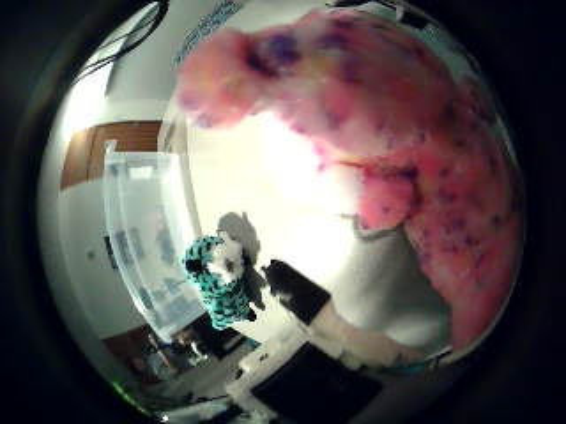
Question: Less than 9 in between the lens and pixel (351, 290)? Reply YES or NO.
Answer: YES

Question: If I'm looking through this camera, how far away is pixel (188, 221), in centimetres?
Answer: ~27.4 cm

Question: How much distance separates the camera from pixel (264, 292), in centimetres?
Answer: ~16.8 cm

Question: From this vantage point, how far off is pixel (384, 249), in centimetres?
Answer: ~8.0 cm

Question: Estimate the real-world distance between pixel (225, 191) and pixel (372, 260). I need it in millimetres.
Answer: ~182 mm

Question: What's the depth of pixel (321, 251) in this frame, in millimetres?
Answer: ~111 mm

